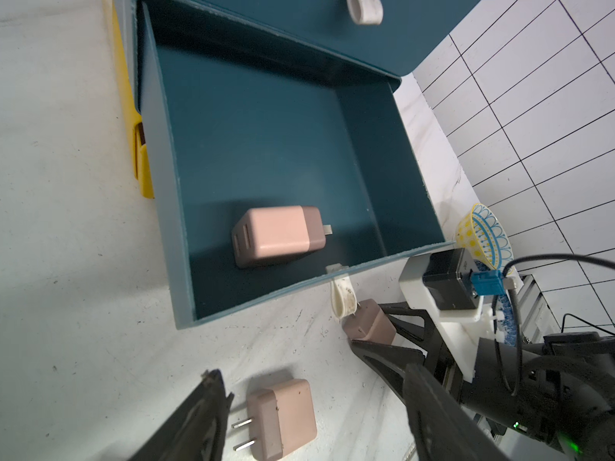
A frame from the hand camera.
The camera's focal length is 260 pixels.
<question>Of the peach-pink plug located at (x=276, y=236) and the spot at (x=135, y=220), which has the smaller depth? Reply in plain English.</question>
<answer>The nearer one is the peach-pink plug located at (x=276, y=236).</answer>
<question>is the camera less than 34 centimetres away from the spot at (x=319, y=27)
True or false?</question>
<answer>true</answer>
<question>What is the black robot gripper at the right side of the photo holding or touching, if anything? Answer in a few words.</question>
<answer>A pink plug</answer>
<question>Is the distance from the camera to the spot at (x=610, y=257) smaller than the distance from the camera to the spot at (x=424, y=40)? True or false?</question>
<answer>false</answer>
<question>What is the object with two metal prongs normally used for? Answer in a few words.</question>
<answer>Plugging into a power outlet</answer>
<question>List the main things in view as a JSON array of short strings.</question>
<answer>["teal box", "pink plugs", "patterned bowl", "robot grippers", "black cable", "white tiled wall", "light countertop"]</answer>
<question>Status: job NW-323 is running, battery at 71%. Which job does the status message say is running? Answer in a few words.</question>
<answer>NW-323</answer>
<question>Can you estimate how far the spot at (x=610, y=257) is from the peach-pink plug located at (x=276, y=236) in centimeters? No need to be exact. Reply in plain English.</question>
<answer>That's roughly 72 centimetres.</answer>
